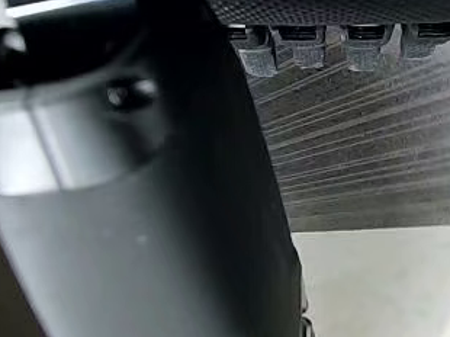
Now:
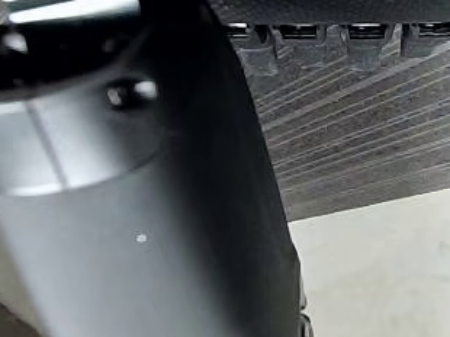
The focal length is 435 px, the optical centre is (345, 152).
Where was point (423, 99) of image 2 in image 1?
[411, 140]
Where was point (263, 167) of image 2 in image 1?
on the gripper
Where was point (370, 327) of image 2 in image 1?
hidden
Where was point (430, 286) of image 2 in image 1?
[370, 301]
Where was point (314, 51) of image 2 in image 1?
on the gripper
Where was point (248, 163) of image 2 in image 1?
on the gripper
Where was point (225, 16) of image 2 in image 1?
on the gripper
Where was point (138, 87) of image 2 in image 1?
on the gripper
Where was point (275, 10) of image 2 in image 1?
on the gripper
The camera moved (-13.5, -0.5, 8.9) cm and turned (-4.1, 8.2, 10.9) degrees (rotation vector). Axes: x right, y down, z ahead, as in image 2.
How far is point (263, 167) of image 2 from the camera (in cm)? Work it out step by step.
Match in image 1: it moves with the camera, so can't triangulate
Estimated depth ≈ 7.0 cm
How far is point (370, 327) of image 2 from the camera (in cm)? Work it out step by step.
Match in image 1: hidden, so can't triangulate
Estimated depth ≈ 58.9 cm
